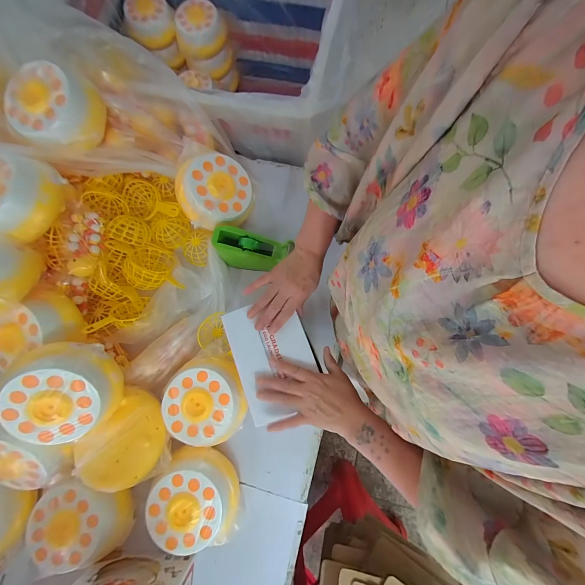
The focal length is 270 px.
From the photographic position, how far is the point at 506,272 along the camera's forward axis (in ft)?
0.569

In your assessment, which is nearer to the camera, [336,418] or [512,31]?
[512,31]

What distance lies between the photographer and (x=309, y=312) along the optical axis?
66.7cm

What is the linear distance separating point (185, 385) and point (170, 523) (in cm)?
24.6

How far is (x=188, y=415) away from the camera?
1.768 feet

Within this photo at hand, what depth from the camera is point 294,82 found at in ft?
4.180

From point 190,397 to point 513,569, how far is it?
508 millimetres

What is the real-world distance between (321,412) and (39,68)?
79.4 centimetres

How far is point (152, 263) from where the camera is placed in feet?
2.227

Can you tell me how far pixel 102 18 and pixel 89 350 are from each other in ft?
3.430

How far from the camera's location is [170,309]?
63.6 centimetres

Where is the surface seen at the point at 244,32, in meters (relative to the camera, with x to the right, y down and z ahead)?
(-0.194, -1.057, 1.088)

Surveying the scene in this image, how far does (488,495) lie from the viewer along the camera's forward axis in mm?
279

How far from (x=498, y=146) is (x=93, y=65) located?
0.809 meters

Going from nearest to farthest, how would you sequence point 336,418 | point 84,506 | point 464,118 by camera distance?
point 464,118
point 336,418
point 84,506

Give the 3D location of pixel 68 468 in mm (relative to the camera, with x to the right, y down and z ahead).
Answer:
(-441, 346, 526)

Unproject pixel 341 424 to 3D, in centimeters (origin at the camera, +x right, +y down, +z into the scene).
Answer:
(7.1, 19.1, 38.8)

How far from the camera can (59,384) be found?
0.443 metres

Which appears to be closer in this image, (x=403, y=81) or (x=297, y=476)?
(x=403, y=81)

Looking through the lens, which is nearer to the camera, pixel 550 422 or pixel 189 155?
pixel 550 422

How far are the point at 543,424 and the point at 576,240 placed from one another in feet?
0.372

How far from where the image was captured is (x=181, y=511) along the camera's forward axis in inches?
19.79

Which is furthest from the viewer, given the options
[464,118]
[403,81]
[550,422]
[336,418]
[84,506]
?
[84,506]
